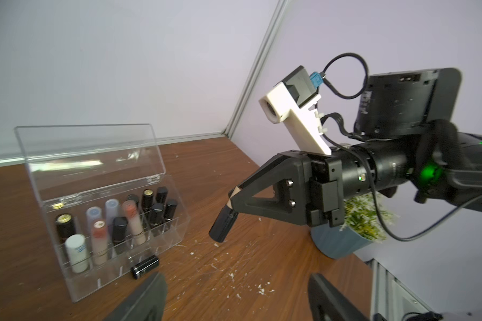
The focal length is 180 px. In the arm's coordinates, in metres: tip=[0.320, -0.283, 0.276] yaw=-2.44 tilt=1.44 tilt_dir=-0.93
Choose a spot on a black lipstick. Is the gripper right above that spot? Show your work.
Black lipstick: at (223, 226)
Where the gripper would land: below the picture
Offset right in the picture ≈ 0.014 m
Offset up in the picture ≈ 0.086 m
Picture right, in the arm's axes = (cos(yaw), sin(yaw)) = (cos(-2.44), sin(-2.44)) = (-0.764, -0.645)
Picture up, in the arm's axes = (-sin(yaw), cos(yaw)) = (0.645, -0.764)
Move = offset right * picture right + offset up * picture up = 0.014 * (-0.764, -0.645) + 0.086 * (0.645, -0.764) = (0.045, -0.075) m
Goal = tip + move = (0.320, -0.283) + (0.045, -0.075) = (0.365, -0.358) m
Length of the move = sqrt(0.045^2 + (-0.075)^2) = 0.087 m
Lined up (within 0.02 m)? 0.087 >= 0.02, so no
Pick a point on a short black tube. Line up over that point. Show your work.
Short black tube: at (145, 266)
Where the gripper would land: below the picture
Offset right in the picture ≈ -0.064 m
Offset up in the picture ≈ 0.117 m
Picture right, in the arm's axes = (cos(yaw), sin(yaw)) = (cos(-2.44), sin(-2.44)) = (-0.764, -0.645)
Picture up, in the arm's axes = (-sin(yaw), cos(yaw)) = (0.645, -0.764)
Move = offset right * picture right + offset up * picture up = -0.064 * (-0.764, -0.645) + 0.117 * (0.645, -0.764) = (0.124, -0.048) m
Goal = tip + move = (0.320, -0.283) + (0.124, -0.048) = (0.444, -0.331) m
Length of the move = sqrt(0.124^2 + (-0.048)^2) = 0.133 m
Lined up to begin with (within 0.02 m)? 0.133 >= 0.02, so no
